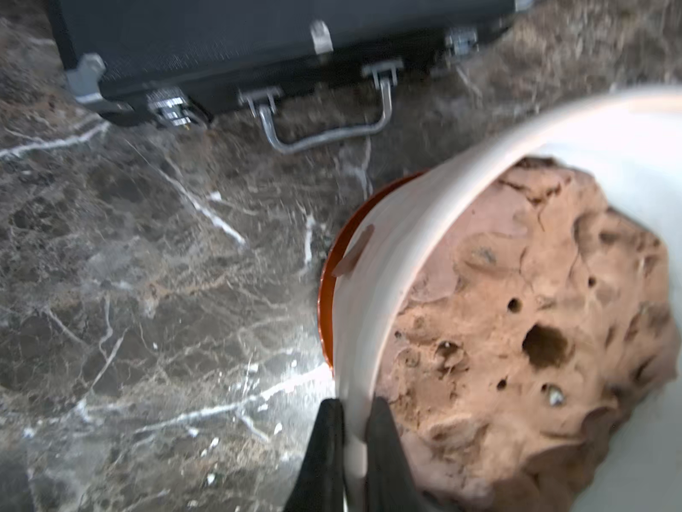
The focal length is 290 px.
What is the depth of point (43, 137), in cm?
22.1
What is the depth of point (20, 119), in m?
0.22
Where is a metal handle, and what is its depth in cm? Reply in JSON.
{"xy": [338, 134], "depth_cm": 24.0}
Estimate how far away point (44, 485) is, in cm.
23.5
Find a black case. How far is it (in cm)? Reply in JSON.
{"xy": [159, 52], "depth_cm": 17.1}
